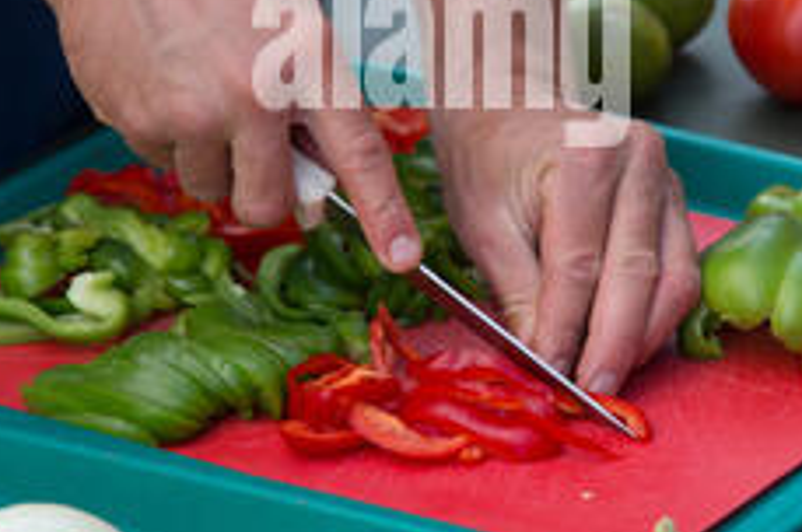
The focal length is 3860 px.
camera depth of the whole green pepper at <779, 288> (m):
1.81
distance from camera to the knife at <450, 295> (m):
1.80
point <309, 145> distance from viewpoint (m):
1.77
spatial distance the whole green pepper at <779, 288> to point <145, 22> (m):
0.33
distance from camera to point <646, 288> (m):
1.82
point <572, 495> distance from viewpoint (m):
1.72
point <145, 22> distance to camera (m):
1.70
